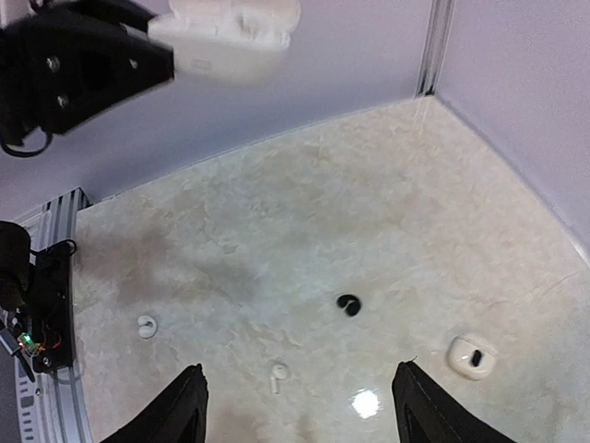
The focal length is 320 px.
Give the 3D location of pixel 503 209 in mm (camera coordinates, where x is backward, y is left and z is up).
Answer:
(-397, -307, 16)

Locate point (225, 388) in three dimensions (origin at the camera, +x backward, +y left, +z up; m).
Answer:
(-0.287, 0.073, -0.173)

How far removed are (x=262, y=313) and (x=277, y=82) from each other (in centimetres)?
37.0

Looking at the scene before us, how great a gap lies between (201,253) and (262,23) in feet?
1.04

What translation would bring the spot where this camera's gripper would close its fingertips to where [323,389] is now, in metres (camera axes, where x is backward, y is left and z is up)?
(-0.190, -0.026, -0.117)

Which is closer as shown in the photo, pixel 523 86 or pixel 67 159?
pixel 523 86

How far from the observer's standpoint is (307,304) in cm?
33.9

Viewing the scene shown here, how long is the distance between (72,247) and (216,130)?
0.31m

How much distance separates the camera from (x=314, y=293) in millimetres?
347

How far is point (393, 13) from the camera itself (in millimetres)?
460

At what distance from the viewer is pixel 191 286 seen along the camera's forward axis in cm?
35.8

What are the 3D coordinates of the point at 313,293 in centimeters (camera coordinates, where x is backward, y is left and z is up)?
(-34.6, -2.0, -8.2)

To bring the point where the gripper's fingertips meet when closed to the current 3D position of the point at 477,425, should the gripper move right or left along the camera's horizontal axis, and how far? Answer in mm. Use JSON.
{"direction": "right", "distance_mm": 40}

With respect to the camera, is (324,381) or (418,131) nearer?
(324,381)

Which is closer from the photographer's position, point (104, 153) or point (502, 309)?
point (502, 309)

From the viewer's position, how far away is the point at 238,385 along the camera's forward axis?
0.948ft

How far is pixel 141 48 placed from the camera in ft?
0.37

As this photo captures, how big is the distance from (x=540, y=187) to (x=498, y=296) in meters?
0.25

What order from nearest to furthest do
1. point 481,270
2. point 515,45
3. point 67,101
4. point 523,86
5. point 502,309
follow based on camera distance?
point 67,101, point 502,309, point 481,270, point 515,45, point 523,86

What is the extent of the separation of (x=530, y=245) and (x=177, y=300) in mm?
475

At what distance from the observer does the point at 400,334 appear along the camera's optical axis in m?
0.31

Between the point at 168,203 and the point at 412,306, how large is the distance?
1.178 feet

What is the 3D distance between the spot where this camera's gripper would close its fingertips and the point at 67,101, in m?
0.17

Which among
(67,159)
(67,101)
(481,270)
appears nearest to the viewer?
(67,101)

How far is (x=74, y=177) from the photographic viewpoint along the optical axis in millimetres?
460

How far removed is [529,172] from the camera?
1.449ft

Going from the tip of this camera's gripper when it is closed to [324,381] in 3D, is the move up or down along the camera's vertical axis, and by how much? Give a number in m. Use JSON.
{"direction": "down", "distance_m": 0.110}
